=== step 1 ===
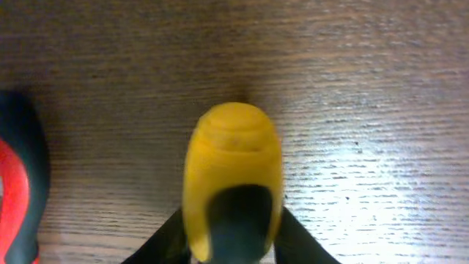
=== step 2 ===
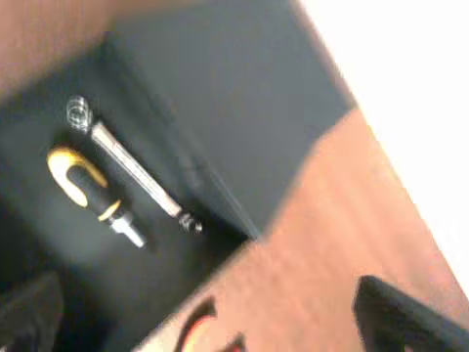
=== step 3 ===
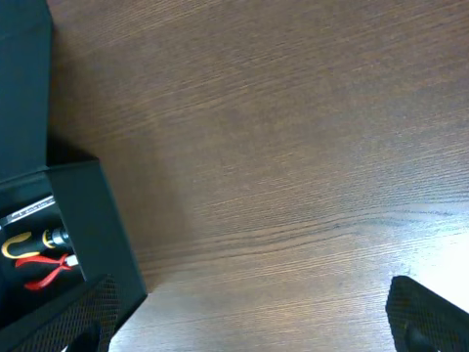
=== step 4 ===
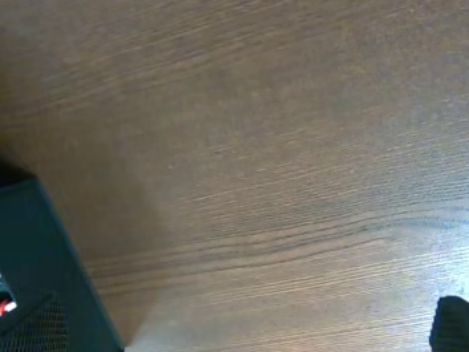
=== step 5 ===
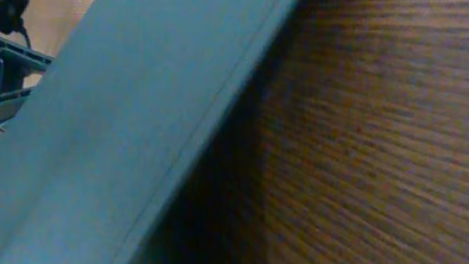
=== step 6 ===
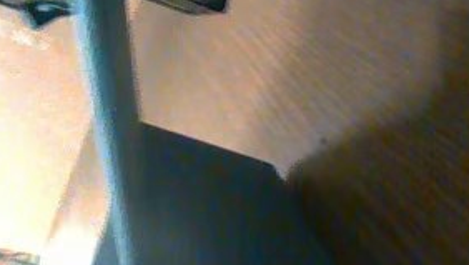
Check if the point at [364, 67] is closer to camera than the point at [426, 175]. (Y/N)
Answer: N
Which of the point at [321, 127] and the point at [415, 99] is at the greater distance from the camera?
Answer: The point at [321, 127] sits farther back.
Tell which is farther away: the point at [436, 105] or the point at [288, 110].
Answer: The point at [288, 110] lies farther out.
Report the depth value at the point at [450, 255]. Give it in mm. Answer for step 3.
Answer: Approximately 322 millimetres.
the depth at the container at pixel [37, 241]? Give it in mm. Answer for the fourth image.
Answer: Around 365 millimetres.
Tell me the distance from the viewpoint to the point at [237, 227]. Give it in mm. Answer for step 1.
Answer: It's 73 millimetres away.
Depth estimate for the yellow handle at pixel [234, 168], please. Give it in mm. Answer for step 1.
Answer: Its depth is about 71 millimetres.
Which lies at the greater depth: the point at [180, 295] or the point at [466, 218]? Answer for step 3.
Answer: The more distant is the point at [180, 295].
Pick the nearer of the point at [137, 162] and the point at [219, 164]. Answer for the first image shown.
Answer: The point at [219, 164] is closer to the camera.
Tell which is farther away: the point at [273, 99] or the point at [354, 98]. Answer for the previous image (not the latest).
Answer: It would be the point at [273, 99].
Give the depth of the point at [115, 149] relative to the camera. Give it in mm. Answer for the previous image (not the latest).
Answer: It's 114 millimetres away.
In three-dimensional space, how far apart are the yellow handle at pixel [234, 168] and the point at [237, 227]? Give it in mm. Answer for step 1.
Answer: That's roughly 18 millimetres.
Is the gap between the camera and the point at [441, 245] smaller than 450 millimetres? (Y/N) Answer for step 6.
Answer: Y
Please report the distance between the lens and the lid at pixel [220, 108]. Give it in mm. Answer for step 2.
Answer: 275 millimetres.
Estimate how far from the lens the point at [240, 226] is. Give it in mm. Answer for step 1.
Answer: Somewhere near 73 millimetres.
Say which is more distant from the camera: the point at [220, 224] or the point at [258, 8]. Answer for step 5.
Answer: The point at [220, 224] is the farther one.
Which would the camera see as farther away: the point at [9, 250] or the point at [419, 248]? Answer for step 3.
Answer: The point at [9, 250] is farther.
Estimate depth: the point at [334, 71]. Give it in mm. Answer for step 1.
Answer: Around 76 millimetres.
